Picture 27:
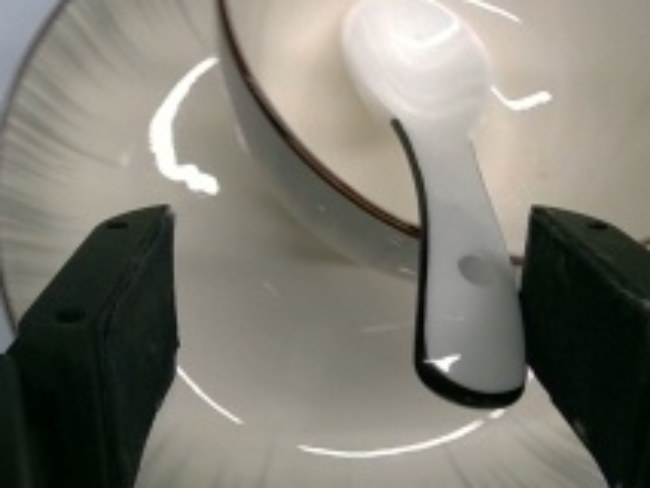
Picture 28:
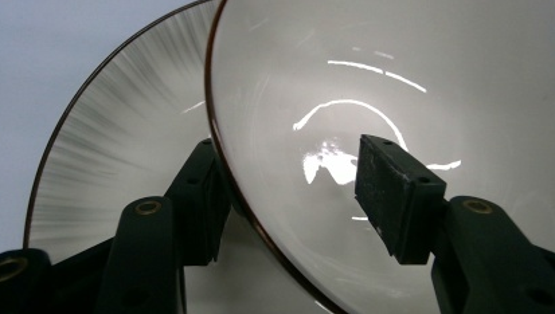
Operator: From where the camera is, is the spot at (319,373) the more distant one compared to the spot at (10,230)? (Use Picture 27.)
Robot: yes
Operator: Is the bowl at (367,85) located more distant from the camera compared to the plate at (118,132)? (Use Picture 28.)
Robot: yes
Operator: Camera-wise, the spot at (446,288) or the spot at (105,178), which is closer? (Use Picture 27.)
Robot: the spot at (446,288)
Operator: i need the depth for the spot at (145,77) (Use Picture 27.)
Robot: 18.1cm
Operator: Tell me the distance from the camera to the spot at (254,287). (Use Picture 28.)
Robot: 11.2cm
